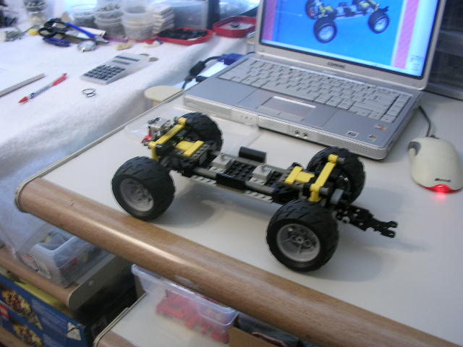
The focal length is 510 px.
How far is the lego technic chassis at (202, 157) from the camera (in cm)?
57.7
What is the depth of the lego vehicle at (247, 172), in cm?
57.7
